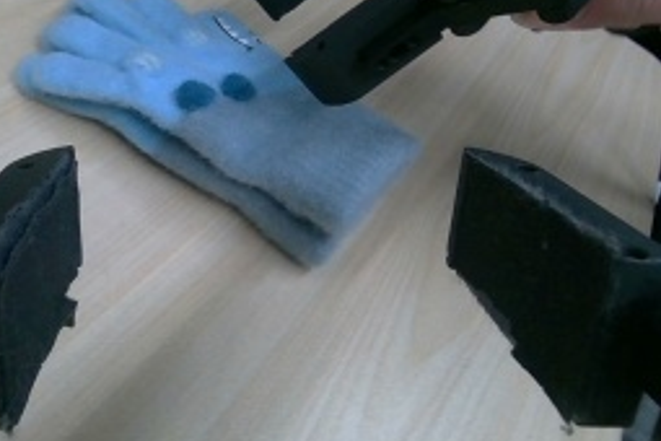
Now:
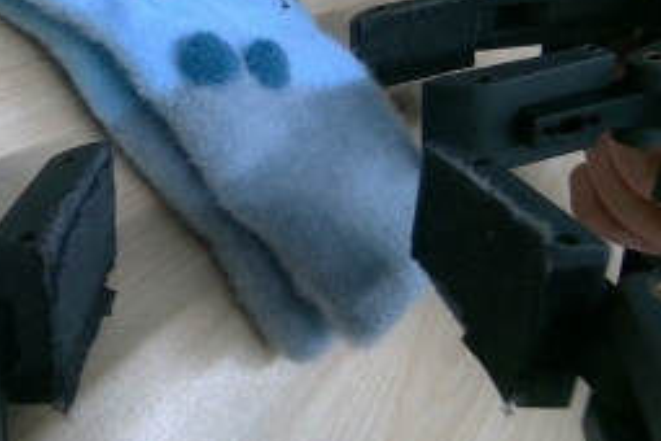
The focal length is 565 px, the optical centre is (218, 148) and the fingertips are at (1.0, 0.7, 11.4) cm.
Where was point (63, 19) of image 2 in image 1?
[106, 102]
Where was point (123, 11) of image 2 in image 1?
[137, 86]
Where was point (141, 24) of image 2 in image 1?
[149, 89]
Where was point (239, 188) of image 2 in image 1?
[235, 162]
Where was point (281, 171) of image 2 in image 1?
[264, 145]
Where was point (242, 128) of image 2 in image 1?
[228, 127]
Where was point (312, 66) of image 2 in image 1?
[274, 79]
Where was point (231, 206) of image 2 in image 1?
[234, 175]
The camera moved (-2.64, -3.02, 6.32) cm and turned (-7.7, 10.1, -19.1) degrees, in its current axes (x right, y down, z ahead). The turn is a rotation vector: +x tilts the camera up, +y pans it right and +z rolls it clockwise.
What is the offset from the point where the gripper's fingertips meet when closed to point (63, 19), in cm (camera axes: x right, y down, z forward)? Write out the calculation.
Same point in image 1: (106, 102)
Lens distortion: small
Corrected for the turn = (106, 102) rotated by (7.7, -10.1, 19.1) degrees = (32, -33)
Disparity in y = -33 - 19 = -52 px
Pixels from centre = -33 - 148 = -181 px
Depth = (focal length * move down - pixels from centre * move ahead) / disparity = (565 * (-3.02) - (-181) * 6.32) / (-52) = (-1706.3 - (-1143.92)) / (-52) = -562.38 / (-52) = 10.8 cm
Right of the camera = (x - centre x) * depth / focal length = (63 - 218) * 10.8 / 565 = -3.0 cm
Down from the camera = (y - centre y) * depth / focal length = (19 - 148) * 10.8 / 565 = -2.5 cm
From the fingertips = (right, down, depth) - fingertips = (-3.0, -2.5, 10.8) - (1.0, 0.7, 11.4) = (-4.0, -3.2, -0.6) cm
Between the fingers? no
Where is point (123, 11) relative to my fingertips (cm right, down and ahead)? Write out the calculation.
Same point in image 1: (137, 86)
Lens distortion: small
Corrected for the turn = (137, 86) rotated by (7.7, -10.1, 19.1) degrees = (70, -37)
Disparity in x = 70 - 123 = -53 px
Pixels from centre = 70 - 218 = -148 px
Depth = (focal length * move right - pixels from centre * move ahead) / disparity = (565 * (-2.64) - (-148) * 6.32) / (-53) = (-1491.6 - (-935.36)) / (-53) = -556.24 / (-53) = 10.5 cm
Right of the camera = (x - centre x) * depth / focal length = (123 - 218) * 10.5 / 565 = -1.8 cm
Down from the camera = (y - centre y) * depth / focal length = (11 - 148) * 10.5 / 565 = -2.5 cm
From the fingertips = (right, down, depth) - fingertips = (-1.8, -2.5, 10.5) - (1.0, 0.7, 11.4) = (-2.8, -3.2, -0.9) cm
Between the fingers? no
